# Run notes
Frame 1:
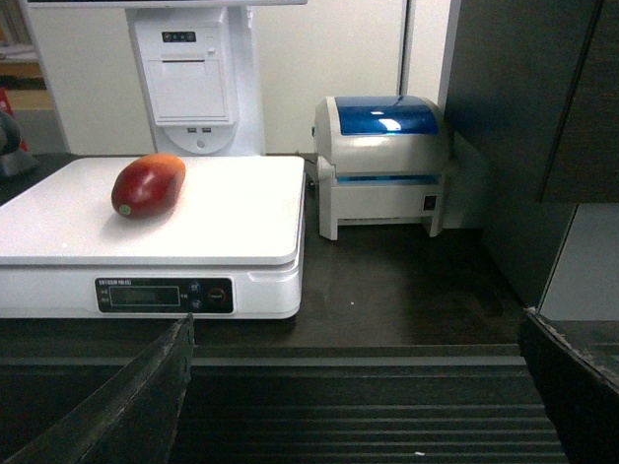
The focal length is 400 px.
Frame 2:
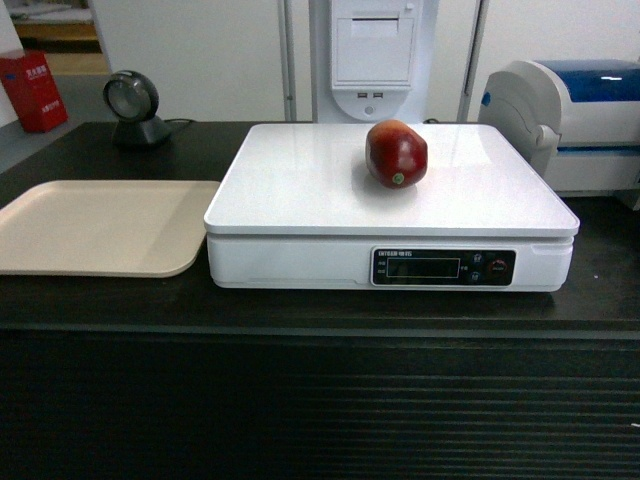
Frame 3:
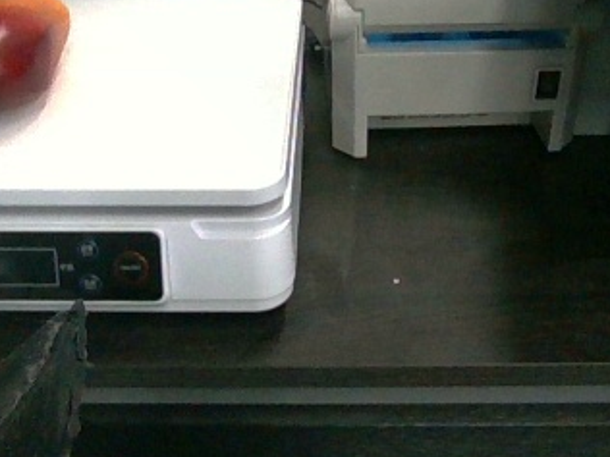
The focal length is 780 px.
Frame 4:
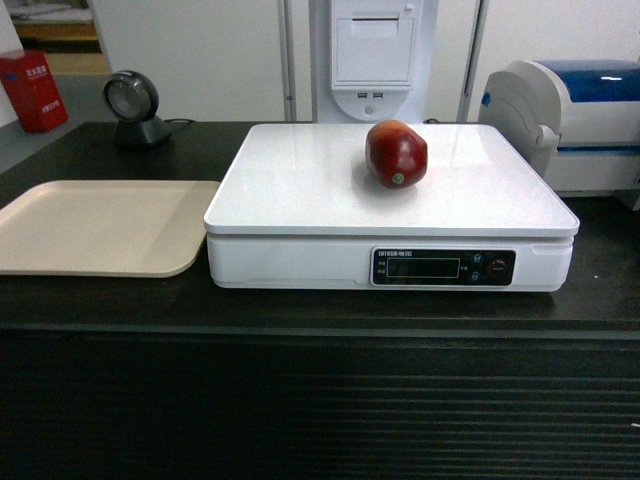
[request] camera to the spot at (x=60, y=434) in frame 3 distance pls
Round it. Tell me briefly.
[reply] It's about 10 centimeters away.
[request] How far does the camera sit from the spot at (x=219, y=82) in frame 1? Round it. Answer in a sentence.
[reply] The camera is 60 centimeters from the spot at (x=219, y=82) in frame 1.
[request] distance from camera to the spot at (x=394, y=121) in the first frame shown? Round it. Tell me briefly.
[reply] Somewhere near 51 centimeters.
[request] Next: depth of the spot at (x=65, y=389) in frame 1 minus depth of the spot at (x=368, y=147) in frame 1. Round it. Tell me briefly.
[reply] About -9 centimeters.
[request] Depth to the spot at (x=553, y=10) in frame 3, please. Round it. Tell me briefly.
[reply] Looks like 49 centimeters.
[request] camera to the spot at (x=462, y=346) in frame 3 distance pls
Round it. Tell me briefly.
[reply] Its depth is about 40 centimeters.
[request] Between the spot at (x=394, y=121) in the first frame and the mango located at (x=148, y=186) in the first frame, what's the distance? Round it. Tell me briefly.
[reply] The distance is about 30 centimeters.
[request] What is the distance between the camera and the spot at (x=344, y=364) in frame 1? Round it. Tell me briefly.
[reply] Close to 39 centimeters.
